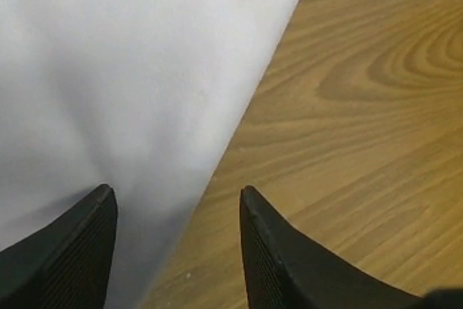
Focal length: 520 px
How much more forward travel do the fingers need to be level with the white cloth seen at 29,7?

31 mm in the pointing direction.

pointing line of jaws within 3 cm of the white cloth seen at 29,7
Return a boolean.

false

